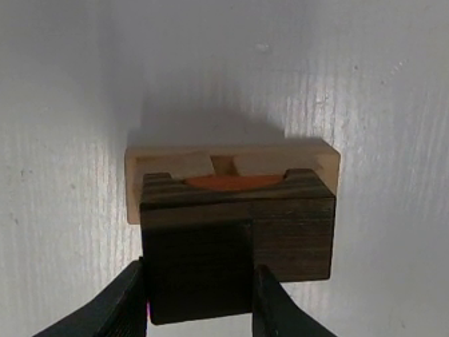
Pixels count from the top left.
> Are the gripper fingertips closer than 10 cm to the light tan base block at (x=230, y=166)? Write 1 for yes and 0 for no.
1
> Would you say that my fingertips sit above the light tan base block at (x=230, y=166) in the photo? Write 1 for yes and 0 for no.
0
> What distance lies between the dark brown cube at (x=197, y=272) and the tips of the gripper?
about 0.8 cm
